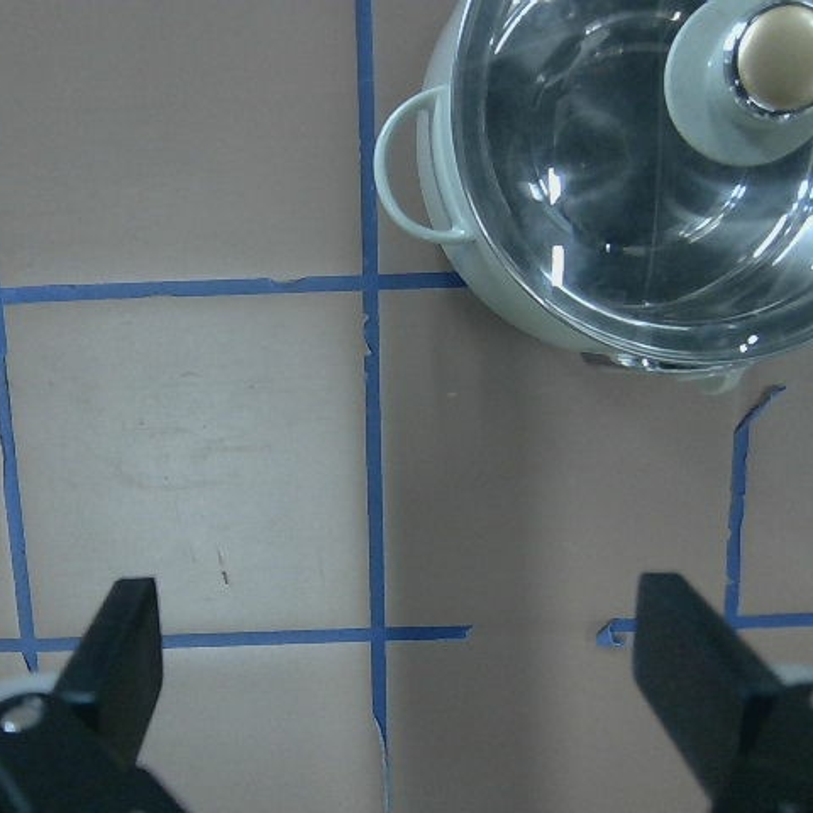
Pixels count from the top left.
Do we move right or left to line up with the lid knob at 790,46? right
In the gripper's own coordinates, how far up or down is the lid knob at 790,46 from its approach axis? 5.5 in up
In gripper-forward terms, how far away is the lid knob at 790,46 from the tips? 6.5 in
